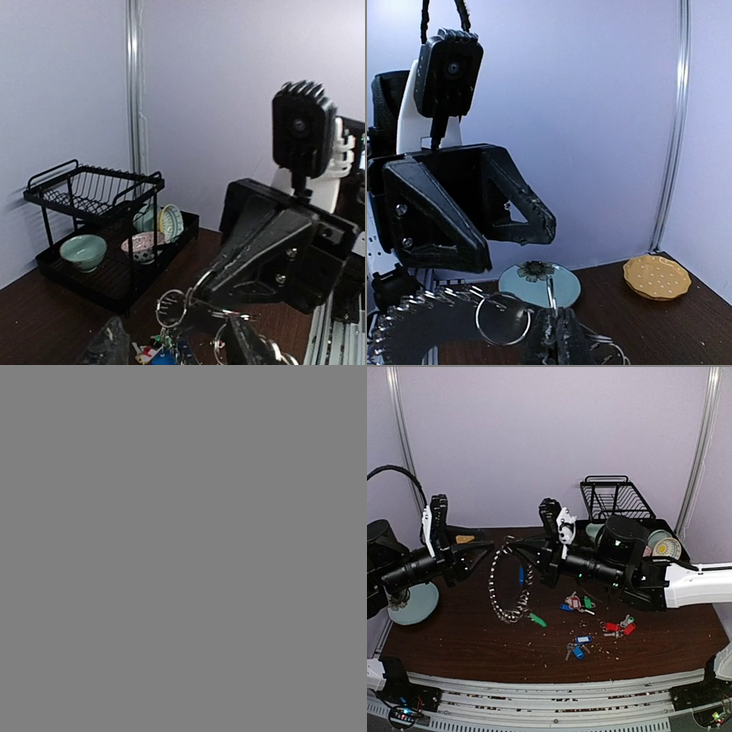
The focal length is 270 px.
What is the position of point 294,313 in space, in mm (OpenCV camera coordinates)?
(254, 292, 532)

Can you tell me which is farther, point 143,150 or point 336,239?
point 143,150

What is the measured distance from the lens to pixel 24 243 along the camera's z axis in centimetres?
63.5

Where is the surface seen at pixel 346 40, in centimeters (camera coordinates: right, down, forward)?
(43.6, -37.7, 57.0)

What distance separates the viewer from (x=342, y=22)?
0.557m

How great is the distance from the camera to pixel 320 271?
16.1 centimetres

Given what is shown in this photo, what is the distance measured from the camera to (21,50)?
1.747ft

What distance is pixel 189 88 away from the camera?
33.14 inches

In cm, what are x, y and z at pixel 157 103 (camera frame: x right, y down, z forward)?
(-8.6, -27.2, 91.6)

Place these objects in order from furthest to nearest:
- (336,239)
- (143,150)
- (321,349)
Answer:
(143,150), (321,349), (336,239)

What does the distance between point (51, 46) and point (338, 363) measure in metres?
0.984

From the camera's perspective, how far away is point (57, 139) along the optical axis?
2.274 ft

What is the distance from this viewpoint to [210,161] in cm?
88.7

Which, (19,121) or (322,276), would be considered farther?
(19,121)

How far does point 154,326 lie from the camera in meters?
0.509

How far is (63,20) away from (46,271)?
2.191ft

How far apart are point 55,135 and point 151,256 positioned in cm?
41.2

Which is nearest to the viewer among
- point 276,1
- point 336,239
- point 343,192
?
point 336,239

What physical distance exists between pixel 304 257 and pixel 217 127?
2.323 ft

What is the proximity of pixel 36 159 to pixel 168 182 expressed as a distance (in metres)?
0.490

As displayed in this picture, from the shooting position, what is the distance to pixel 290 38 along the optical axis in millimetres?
643

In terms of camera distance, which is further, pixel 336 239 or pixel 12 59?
pixel 12 59

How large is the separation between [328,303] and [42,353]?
2.080 feet
